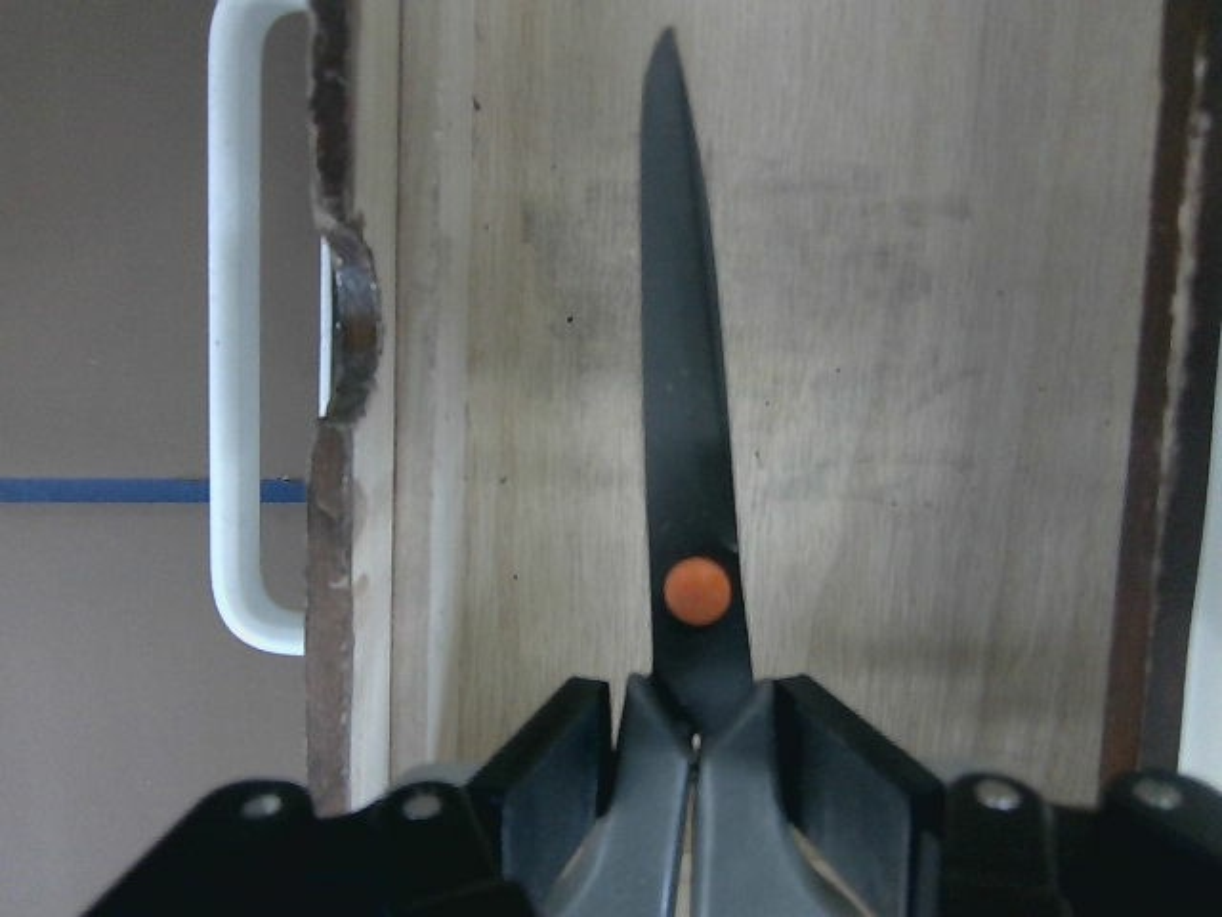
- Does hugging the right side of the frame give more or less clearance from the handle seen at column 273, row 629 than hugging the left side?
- more
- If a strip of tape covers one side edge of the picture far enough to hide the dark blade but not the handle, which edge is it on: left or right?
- right
